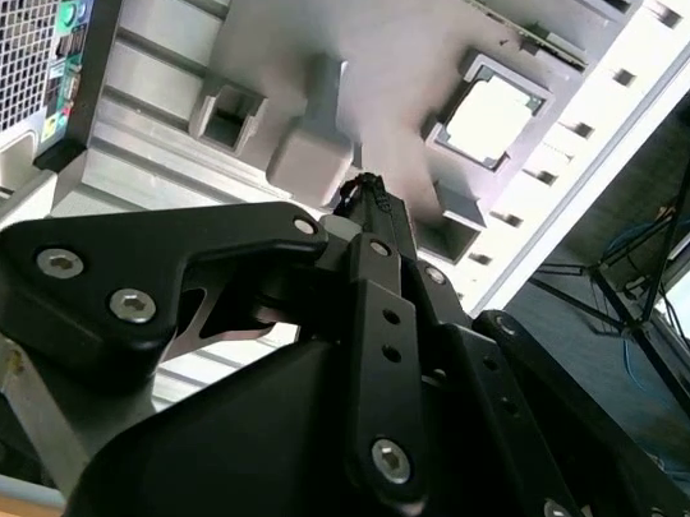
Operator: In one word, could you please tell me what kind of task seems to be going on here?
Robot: Assembly
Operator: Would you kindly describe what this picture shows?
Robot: A black robotic gripper with visible metal bolts reaches over a pale metallic surface holding several grey fixtures, one of which frames a bright square piece, with a dark floor and black framework off to the right.
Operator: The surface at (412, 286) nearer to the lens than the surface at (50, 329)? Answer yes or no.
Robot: No.
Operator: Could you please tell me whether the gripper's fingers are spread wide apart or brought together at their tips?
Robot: The gripper's fingers are brought together at their tips.
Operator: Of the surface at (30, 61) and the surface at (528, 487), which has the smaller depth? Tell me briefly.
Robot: That would be the surface at (528, 487).
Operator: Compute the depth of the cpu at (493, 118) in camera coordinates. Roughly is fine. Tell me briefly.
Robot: 32 centimeters from the camera.
